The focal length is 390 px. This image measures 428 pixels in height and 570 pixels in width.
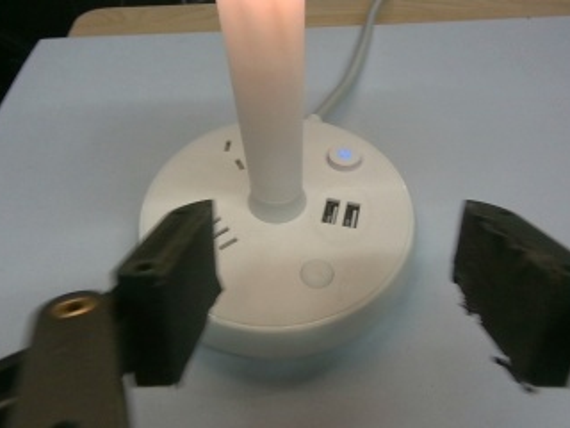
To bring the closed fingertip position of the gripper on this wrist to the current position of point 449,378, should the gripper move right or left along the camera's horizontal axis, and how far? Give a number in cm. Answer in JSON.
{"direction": "right", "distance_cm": 4.9}

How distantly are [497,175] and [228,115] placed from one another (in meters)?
0.165

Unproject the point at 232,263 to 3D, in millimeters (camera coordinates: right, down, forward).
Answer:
(-20, 18, 147)

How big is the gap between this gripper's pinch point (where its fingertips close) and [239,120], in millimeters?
51

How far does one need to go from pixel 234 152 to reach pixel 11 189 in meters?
0.131

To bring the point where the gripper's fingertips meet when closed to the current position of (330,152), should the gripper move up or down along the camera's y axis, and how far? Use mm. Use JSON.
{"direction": "up", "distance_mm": 36}

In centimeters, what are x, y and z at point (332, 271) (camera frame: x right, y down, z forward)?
(1.8, 2.2, 14.4)

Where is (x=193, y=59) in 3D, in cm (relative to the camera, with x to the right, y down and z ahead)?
(-6.8, -11.5, 29.2)

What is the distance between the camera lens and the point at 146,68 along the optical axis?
28.5 cm

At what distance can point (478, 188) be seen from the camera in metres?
0.205

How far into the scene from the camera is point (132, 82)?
10.83 inches

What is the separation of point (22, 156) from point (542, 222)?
29.2cm

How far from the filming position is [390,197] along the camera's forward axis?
6.50 inches

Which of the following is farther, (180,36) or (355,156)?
(180,36)

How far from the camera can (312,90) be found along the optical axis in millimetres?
264

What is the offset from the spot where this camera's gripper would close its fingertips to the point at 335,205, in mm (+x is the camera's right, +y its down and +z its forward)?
(7, -11, 50)

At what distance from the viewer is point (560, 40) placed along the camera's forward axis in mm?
296

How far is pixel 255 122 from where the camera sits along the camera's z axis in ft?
0.407

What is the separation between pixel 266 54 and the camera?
104mm

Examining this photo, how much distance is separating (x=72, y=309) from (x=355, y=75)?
242 millimetres

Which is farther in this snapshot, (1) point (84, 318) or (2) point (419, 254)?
(2) point (419, 254)

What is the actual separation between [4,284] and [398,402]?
0.178m

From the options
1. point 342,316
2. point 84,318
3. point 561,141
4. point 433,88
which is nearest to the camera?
point 84,318

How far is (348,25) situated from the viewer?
317 mm

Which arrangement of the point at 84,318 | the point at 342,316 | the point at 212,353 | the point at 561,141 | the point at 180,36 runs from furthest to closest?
the point at 180,36 > the point at 561,141 > the point at 212,353 > the point at 342,316 > the point at 84,318

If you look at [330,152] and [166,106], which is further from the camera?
[166,106]
